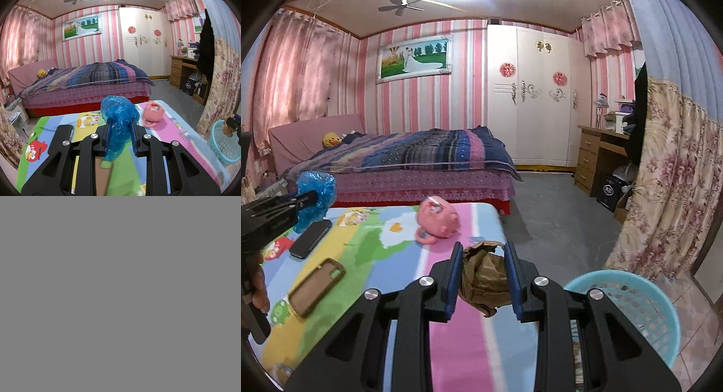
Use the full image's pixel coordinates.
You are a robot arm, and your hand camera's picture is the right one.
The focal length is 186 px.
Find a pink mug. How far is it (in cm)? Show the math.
Position in the image: (438, 221)
Opposite edges: (437, 242), (440, 197)
Size in the image = √((440 - 437)² + (242 - 197)²) = 45 px
Real size ≈ 9.4 cm
Depth = focal length · real size / size in the image = 186 · 9.4 / 45 = 38.9 cm
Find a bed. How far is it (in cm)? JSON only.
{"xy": [409, 168], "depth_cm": 107.6}
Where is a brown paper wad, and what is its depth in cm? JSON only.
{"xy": [485, 277], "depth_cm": 11.9}
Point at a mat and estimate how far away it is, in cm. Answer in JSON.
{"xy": [452, 332], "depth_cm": 19.7}
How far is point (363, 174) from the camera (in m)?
1.07
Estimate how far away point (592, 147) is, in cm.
169.2
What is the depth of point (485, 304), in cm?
11.6
